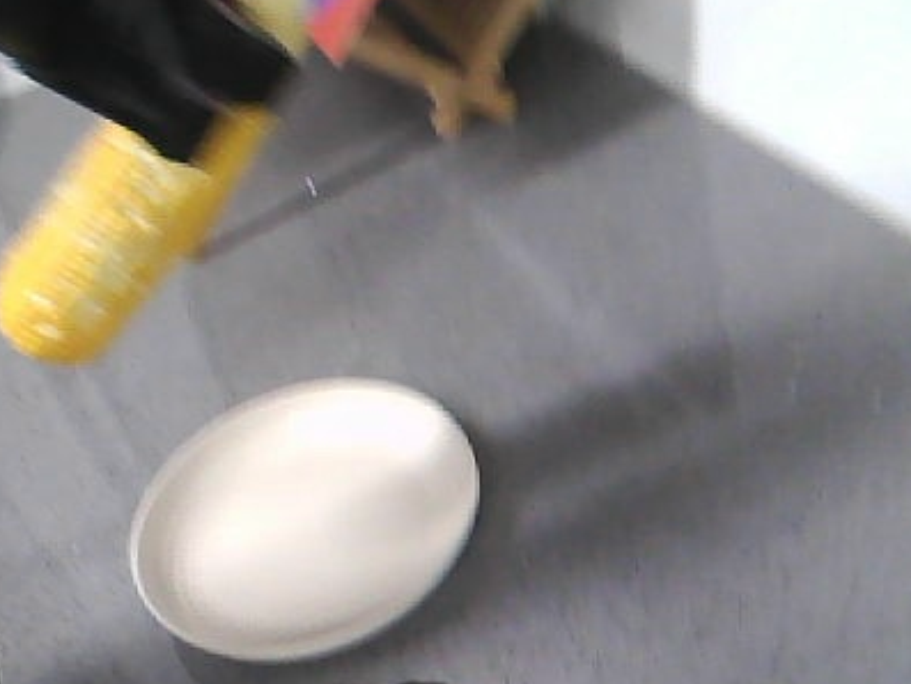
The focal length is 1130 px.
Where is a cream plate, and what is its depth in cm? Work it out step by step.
Pixel: (313, 510)
Opposite edges: (145, 600), (466, 439)
Span in the image = √((466 - 145)² + (600 - 439)²) = 359 px
Real span ≈ 19.4 cm
Depth = focal length · real span / span in the image = 1130 · 19.4 / 359 = 61.1 cm
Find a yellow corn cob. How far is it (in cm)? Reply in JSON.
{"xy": [125, 212], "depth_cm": 36.2}
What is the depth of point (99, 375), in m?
0.79
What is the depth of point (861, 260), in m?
0.70
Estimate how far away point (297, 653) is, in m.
0.56
